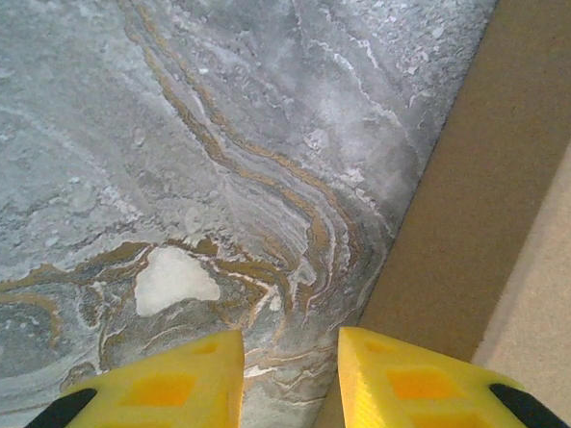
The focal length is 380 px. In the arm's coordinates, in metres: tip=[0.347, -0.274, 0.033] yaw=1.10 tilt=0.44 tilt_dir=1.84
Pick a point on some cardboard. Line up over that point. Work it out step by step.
Cardboard: pixel (522, 99)
Where the gripper would land: (269, 320)
Offset right in the image: about 0.057 m
Offset up in the image: about 0.060 m
Image right, in the arm's axes = (cos(yaw), sin(yaw)) = (cos(1.10), sin(1.10)) = (0.454, 0.891)
Image up, in the arm's axes = (-sin(yaw), cos(yaw)) = (-0.891, 0.454)
Move = offset right * image right + offset up * image up = 0.057 * (0.454, 0.891) + 0.060 * (-0.891, 0.454) = (-0.028, 0.078) m
New position = tip + move = (0.347, -0.274) + (-0.028, 0.078) = (0.319, -0.196) m
Distance to move = sqrt((-0.028)^2 + 0.078^2) = 0.083 m
Lined up already (within 0.02 m)? 0.083 >= 0.02, so no
